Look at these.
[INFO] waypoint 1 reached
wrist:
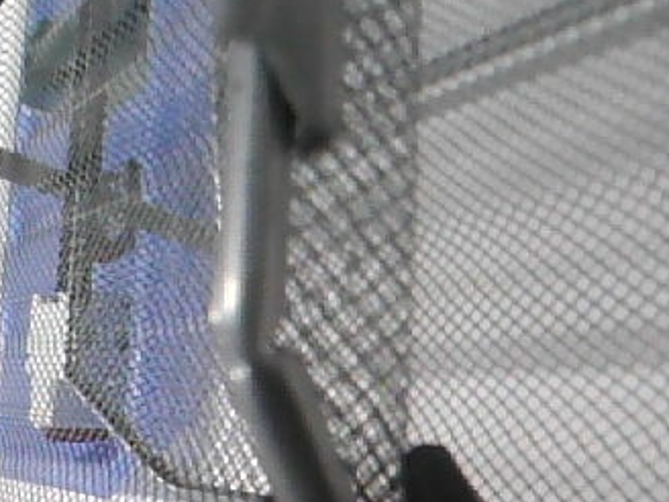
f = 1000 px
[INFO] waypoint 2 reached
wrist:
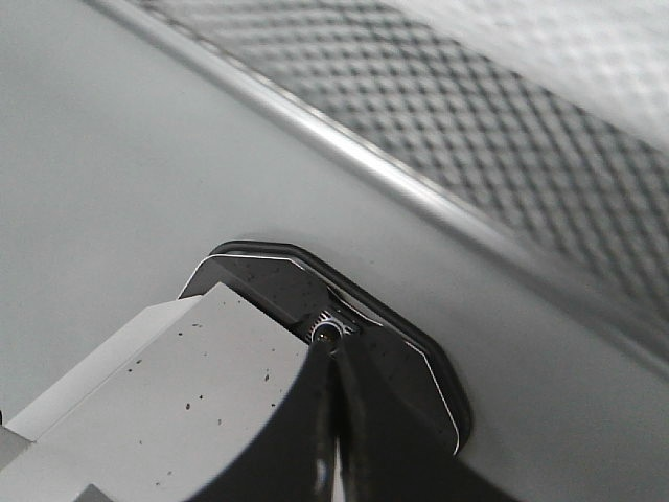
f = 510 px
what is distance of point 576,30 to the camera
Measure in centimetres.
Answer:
It's 17.6cm away.
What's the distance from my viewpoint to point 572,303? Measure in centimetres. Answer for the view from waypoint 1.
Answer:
Depth: 22.3cm.
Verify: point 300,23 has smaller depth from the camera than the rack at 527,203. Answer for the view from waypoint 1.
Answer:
Yes.
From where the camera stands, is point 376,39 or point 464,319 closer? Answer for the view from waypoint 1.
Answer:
Point 376,39 is in front.
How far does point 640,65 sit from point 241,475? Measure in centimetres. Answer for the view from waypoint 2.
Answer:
Roughly 17.9cm in a straight line.
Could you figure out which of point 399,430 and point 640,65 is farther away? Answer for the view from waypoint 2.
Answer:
It would be point 640,65.
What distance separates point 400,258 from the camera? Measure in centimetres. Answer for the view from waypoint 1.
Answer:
Around 11.6cm.
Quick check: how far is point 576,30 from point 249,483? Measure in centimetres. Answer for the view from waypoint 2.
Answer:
Best guess: 17.8cm.
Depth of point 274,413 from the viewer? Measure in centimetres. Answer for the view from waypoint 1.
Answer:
Maybe 7.6cm.
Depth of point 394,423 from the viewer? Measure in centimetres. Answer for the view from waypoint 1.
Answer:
About 11.0cm from the camera.
